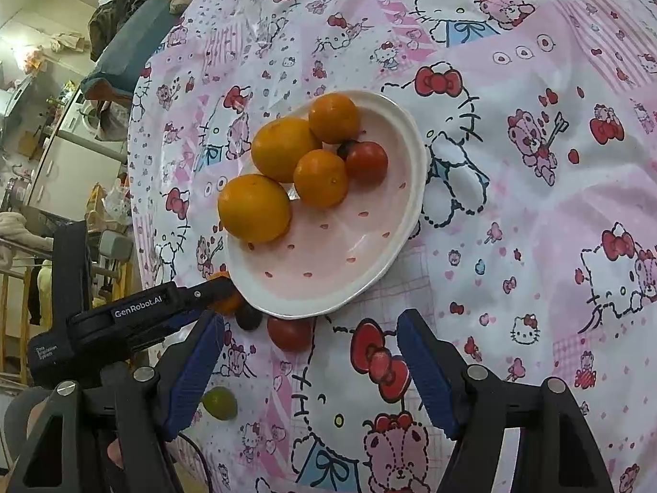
width across the red tomato = 3.3 cm
